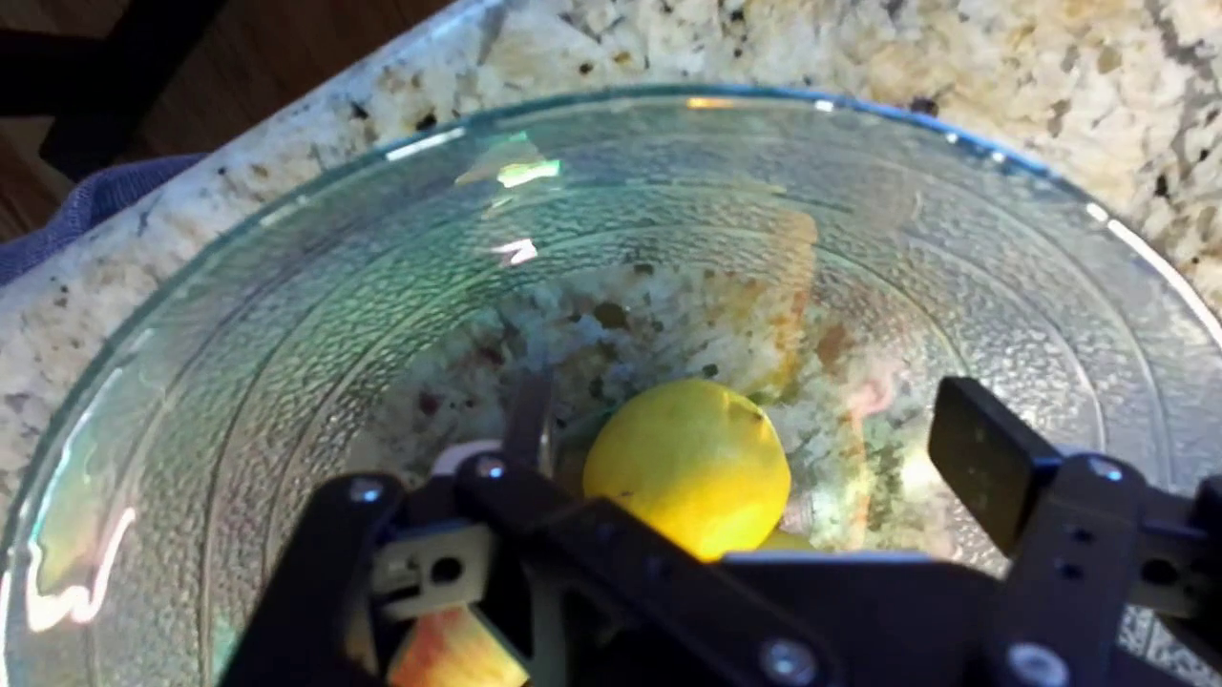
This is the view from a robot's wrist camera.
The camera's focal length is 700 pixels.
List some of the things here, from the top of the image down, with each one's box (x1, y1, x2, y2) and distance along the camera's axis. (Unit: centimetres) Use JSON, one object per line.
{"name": "clear glass bowl", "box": [0, 87, 1222, 685], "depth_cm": 18.7}
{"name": "yellow lemon", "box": [582, 379, 790, 560], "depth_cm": 19.2}
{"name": "yellow lemon", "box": [757, 529, 817, 551], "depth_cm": 22.6}

